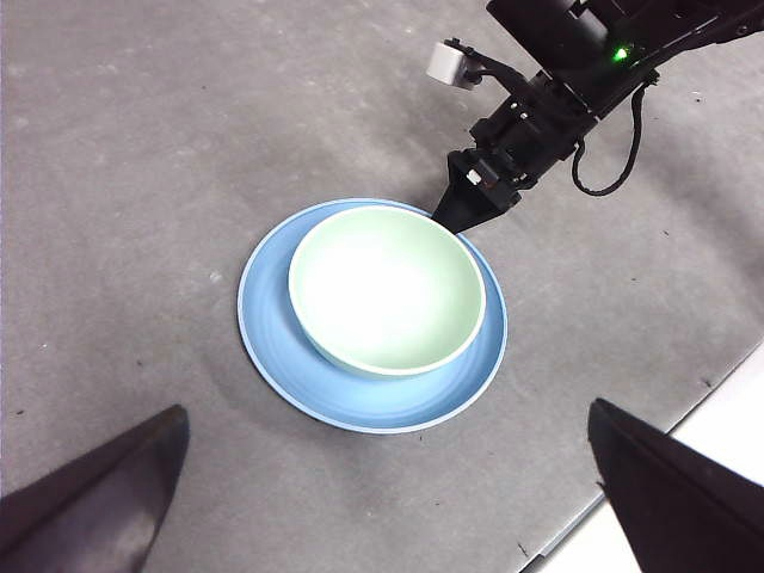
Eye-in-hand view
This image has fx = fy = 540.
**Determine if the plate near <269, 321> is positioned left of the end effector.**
Yes

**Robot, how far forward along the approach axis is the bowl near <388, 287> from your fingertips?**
29.2 cm from the fingertips.

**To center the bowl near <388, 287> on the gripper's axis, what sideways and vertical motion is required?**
Shift 0.3 cm left and 7.7 cm down.

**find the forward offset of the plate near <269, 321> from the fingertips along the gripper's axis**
24.9 cm along the approach axis.

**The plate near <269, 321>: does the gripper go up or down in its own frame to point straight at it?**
Move the gripper down.

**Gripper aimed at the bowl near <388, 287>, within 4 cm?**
No

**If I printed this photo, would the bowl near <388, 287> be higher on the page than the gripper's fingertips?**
Yes.

